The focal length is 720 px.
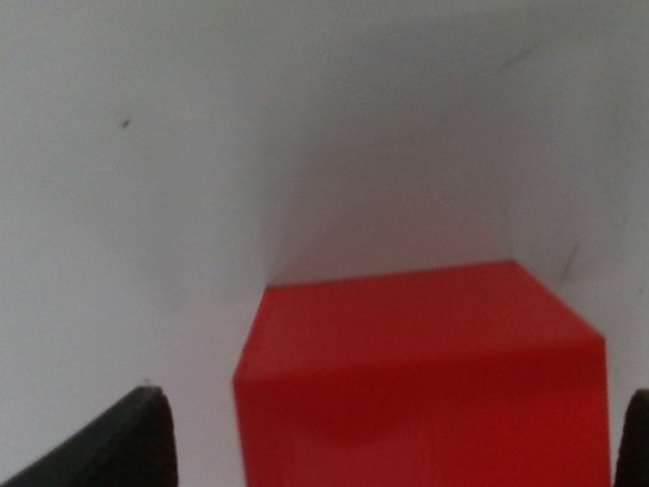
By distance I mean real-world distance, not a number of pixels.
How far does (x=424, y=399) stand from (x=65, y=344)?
0.246 ft

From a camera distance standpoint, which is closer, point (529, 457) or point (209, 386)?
point (529, 457)

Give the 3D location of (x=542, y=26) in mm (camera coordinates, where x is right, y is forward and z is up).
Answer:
(40, 134, 40)

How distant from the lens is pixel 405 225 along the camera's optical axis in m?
0.138

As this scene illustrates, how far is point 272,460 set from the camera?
102 mm

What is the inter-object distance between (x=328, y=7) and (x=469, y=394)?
0.074 metres

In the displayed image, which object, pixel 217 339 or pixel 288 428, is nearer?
pixel 288 428

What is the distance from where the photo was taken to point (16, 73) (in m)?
0.133

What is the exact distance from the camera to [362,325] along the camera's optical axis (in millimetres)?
116

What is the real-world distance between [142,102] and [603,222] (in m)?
0.090

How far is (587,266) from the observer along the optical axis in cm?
14.1

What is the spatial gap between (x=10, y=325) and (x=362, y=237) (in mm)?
69

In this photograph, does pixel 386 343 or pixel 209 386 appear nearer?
pixel 386 343

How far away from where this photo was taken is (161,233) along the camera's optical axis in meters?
0.138

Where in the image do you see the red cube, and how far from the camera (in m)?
(423, 402), 0.100 m

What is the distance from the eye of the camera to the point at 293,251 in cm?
13.9

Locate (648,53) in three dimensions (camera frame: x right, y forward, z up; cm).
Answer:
(6.0, 13.5, 3.5)

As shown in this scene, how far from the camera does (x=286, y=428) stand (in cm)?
10.0
